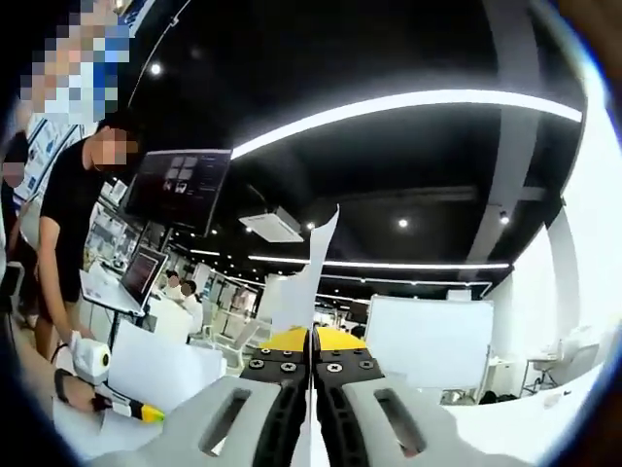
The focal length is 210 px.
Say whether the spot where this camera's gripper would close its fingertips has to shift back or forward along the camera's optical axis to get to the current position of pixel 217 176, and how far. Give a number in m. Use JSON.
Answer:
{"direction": "forward", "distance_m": 0.574}

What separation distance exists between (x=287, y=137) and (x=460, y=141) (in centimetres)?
189.6

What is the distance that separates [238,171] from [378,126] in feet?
7.195

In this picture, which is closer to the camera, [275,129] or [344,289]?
[275,129]

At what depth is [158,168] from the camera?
741 millimetres

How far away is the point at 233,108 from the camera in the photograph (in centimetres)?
201.2

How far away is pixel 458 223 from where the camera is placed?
105.61 inches

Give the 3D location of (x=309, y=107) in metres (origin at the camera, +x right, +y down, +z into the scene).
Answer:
(-0.020, -1.411, 1.911)

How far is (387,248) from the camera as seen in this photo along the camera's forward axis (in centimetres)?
389.4

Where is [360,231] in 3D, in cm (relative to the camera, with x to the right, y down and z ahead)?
(88.7, -11.1, 365.9)

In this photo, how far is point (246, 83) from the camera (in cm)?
169.8

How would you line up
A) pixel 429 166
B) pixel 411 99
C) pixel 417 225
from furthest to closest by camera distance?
pixel 417 225, pixel 429 166, pixel 411 99

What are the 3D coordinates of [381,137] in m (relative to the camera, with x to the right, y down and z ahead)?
(0.782, -1.110, 1.999)

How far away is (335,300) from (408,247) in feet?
8.259

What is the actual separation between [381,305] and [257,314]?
14.438 ft

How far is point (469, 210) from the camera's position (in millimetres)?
2380

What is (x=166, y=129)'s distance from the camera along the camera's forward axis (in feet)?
7.728

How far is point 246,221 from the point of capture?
3.708m

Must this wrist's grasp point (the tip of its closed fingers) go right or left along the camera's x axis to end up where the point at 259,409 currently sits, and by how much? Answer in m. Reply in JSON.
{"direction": "left", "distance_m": 0.026}

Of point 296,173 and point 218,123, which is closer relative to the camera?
point 218,123

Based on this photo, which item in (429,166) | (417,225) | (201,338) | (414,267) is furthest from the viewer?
(414,267)

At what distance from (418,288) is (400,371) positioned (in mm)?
4909

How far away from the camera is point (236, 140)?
8.088 ft

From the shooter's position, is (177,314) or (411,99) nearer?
(411,99)

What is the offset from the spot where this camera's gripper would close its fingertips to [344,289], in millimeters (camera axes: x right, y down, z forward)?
(915, 1403, 5417)

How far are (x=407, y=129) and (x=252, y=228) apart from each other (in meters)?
3.180

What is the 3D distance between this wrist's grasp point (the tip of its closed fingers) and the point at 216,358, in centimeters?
27.7
